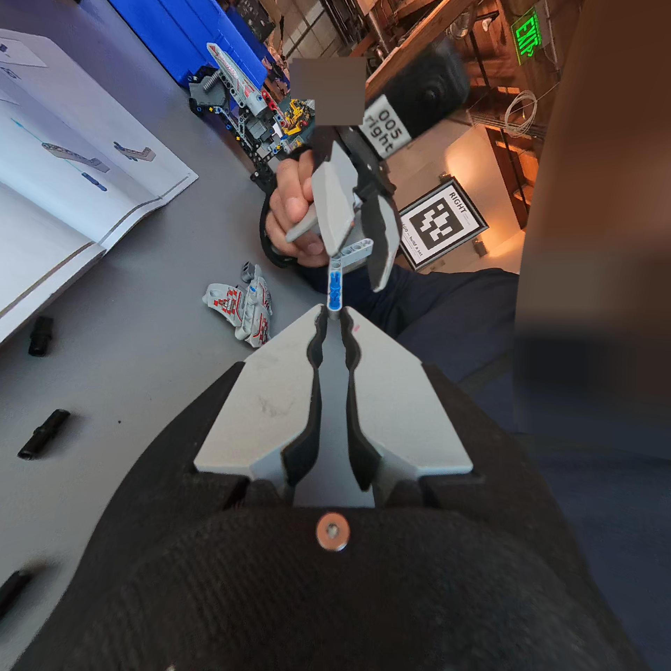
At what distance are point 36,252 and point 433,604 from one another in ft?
0.53

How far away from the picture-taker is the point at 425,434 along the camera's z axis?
72 mm

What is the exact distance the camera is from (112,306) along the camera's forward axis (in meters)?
0.14

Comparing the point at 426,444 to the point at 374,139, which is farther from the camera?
the point at 374,139

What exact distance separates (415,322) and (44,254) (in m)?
0.37

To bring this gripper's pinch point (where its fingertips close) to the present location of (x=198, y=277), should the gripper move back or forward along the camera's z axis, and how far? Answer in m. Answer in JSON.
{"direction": "forward", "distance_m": 0.051}

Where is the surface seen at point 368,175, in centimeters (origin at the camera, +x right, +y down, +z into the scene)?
(2.6, -12.4, 21.9)

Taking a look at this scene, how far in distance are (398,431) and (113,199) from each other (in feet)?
0.61

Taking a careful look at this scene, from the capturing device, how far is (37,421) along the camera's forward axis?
9.5 cm

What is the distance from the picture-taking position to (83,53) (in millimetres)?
248

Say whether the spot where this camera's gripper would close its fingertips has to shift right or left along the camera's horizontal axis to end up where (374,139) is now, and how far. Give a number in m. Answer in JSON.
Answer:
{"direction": "right", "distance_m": 0.033}

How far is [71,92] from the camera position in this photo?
205 millimetres

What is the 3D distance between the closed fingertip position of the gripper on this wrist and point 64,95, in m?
0.25

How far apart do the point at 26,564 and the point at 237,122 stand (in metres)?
0.51

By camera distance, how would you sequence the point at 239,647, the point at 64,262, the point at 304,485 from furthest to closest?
1. the point at 304,485
2. the point at 64,262
3. the point at 239,647

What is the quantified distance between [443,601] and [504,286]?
39.9 cm

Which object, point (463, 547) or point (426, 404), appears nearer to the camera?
point (463, 547)

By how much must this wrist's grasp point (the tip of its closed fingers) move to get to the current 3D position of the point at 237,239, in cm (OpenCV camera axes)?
(-9.9, -8.2, 13.1)

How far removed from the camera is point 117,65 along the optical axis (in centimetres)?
28.8

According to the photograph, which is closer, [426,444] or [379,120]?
[426,444]

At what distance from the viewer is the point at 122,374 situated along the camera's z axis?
12.5 cm

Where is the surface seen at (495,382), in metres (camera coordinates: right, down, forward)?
(0.160, 0.047, 0.280)

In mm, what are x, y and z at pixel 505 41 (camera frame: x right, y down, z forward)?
(2115, -3654, 3502)

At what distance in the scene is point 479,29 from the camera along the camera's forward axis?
12.238 feet

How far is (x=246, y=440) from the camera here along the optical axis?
7.0 cm

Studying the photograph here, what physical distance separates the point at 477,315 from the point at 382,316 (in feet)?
0.46

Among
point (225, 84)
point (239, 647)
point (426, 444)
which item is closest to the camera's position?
point (239, 647)
